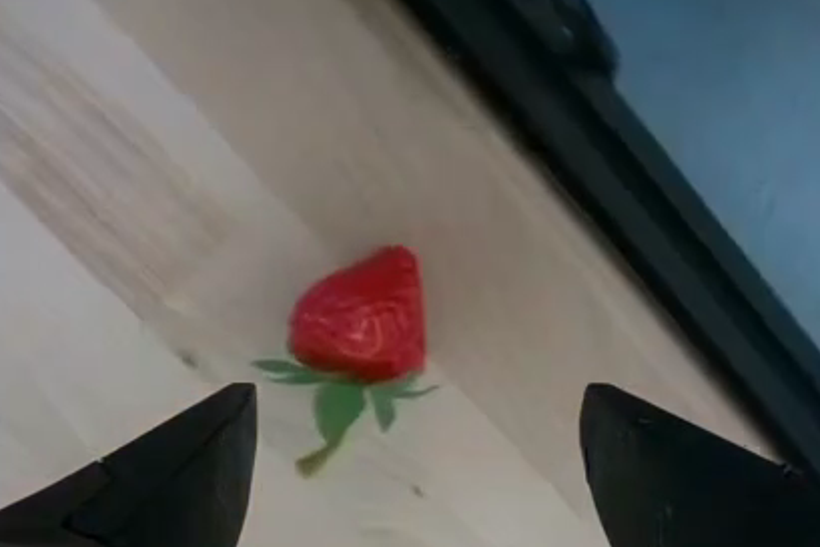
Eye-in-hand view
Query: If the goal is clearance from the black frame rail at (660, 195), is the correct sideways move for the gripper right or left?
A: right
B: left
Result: B: left
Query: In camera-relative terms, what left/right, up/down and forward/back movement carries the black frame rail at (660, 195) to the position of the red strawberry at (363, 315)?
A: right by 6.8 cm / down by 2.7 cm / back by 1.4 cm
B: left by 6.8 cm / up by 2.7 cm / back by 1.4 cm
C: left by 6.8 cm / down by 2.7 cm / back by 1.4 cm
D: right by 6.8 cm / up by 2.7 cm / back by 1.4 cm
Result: C: left by 6.8 cm / down by 2.7 cm / back by 1.4 cm
